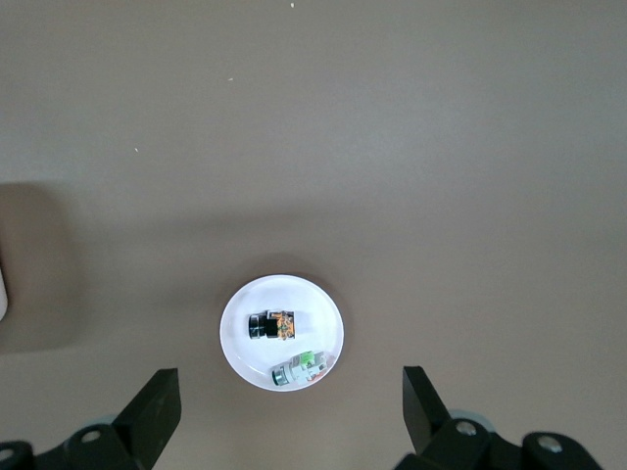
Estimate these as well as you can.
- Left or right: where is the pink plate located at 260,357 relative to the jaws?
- Left.
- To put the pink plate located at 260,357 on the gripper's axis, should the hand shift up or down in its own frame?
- Down.
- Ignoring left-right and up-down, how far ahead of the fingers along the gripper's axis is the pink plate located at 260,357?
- Roughly 40.4 cm.
